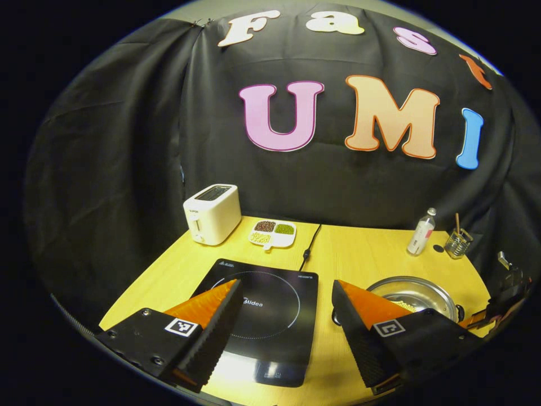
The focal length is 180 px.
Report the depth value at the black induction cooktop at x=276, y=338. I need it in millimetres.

231 mm.

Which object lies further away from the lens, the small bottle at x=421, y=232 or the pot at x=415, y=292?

The small bottle.

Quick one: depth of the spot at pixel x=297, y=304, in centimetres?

30.7 cm.

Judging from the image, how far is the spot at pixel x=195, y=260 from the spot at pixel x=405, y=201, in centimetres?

74.3 cm.

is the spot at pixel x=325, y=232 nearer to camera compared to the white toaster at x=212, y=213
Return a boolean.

False

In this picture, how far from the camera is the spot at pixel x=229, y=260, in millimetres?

435 mm.

